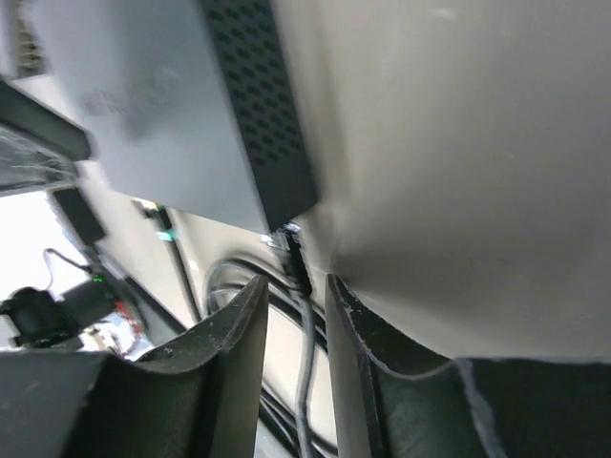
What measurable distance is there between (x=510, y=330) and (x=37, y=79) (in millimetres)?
407

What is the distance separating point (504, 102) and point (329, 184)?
6.1 centimetres

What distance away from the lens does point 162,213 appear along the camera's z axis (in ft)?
0.764

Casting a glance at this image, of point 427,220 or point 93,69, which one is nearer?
point 427,220

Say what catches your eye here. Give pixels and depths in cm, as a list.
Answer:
- switch [163, 114]: 13.4 cm
- small plug [293, 254]: 14.5 cm

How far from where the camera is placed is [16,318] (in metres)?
0.453

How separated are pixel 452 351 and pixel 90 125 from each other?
20.8 cm

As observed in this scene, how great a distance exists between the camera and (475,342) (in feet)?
0.375

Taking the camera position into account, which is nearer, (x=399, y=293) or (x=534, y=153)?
(x=534, y=153)

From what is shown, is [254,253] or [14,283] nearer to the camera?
[254,253]

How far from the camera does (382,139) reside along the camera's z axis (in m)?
0.104

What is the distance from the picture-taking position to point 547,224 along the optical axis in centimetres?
8.3

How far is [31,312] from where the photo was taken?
0.469 m

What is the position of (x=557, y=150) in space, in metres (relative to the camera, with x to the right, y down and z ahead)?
(0.051, -0.017, 0.075)

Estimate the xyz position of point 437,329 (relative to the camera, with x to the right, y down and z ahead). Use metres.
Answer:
(0.044, 0.032, 0.124)

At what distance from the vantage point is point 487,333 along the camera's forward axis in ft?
0.359

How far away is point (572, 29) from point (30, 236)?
2.938ft

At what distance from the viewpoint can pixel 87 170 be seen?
36.2 centimetres
